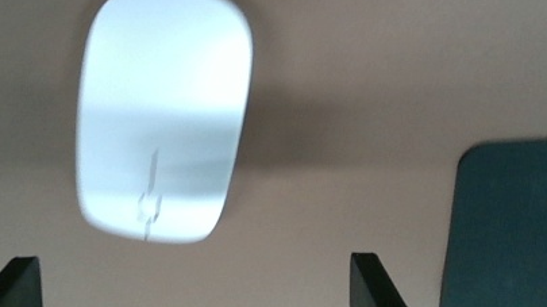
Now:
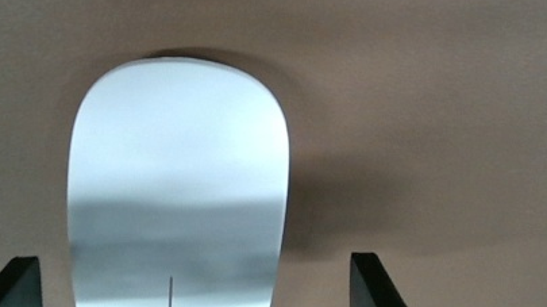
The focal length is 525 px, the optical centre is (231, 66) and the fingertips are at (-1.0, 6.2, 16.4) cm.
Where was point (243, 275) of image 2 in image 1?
[206, 176]
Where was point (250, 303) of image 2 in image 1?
[209, 197]
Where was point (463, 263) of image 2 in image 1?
[380, 172]
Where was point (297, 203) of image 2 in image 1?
[253, 117]
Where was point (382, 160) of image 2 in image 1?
[322, 84]
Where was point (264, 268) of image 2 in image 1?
[221, 170]
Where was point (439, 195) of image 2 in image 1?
[364, 116]
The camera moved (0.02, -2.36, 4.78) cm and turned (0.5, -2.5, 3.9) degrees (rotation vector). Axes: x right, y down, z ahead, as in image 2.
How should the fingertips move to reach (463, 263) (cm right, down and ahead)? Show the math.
In image 1: (380, 172)
Lens distortion: small
With the camera's turn undone = (380, 172) rotated by (-0.5, 2.5, -3.9) degrees = (413, 167)
Shift in y = 167 - 263 = -96 px
Pixels from centre = 167 - 66 = 101 px
Depth = (focal length × move down - pixels from centre × move ahead) / shift = (525 × (-2.36) - 101 × 4.78) / (-96) = (-1239 - 482.78) / (-96) = -1721.78 / (-96) = 17.9 cm
Right of the camera = (x - centre x) × depth / focal length = (463 - 231) × 17.9 / 525 = 7.9 cm
Down from the camera = (y - centre y) × depth / focal length = (263 - 66) × 17.9 / 525 = 6.7 cm
Offset = (right, down, depth) - fingertips = (7.9, 6.7, 17.9) - (-1.0, 6.2, 16.4) = (8.9, 0.5, 1.5) cm
Would the fingertips close on that exact spot? no
